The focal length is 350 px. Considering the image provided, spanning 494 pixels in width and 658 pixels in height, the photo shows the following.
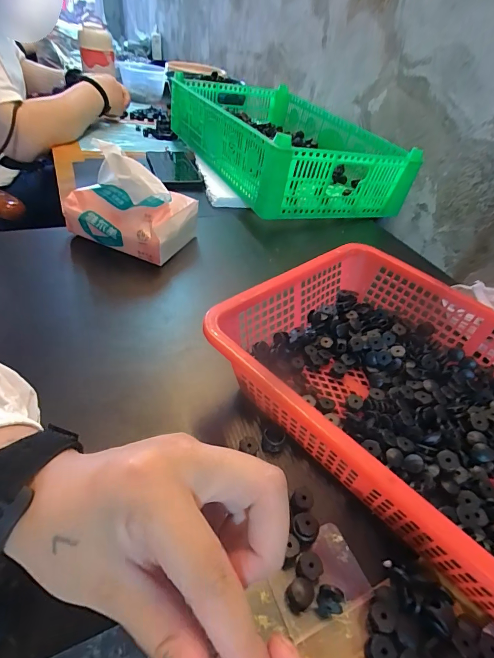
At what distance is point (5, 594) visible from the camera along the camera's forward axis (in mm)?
162

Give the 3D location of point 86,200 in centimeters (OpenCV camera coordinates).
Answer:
(-19.2, -15.3, 41.9)

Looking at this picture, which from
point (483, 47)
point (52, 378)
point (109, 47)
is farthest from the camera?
point (109, 47)

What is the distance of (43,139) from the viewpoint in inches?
25.22

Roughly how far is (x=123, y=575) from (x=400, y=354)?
0.273m

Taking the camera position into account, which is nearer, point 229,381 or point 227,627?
point 227,627

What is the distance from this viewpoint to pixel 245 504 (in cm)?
13.9

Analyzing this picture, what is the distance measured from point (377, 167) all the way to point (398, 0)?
0.336 meters

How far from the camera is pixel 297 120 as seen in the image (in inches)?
33.02

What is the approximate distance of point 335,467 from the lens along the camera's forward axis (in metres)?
0.238

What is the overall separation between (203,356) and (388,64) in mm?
680

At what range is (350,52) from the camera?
2.394 ft

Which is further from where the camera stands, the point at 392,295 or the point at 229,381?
the point at 392,295

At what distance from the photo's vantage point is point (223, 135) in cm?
59.5

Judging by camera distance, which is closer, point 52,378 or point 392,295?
point 52,378

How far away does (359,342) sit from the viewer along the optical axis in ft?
1.067

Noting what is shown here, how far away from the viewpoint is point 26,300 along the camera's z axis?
35.7 centimetres

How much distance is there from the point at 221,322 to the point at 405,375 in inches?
6.80

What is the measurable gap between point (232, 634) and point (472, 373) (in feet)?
0.978

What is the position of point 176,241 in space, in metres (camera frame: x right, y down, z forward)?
(-0.087, -0.107, 0.430)

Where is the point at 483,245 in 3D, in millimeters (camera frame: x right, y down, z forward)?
(375, -133, 556)

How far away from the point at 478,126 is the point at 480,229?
153mm

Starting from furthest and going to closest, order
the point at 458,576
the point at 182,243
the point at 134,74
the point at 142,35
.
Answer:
the point at 142,35 → the point at 134,74 → the point at 182,243 → the point at 458,576
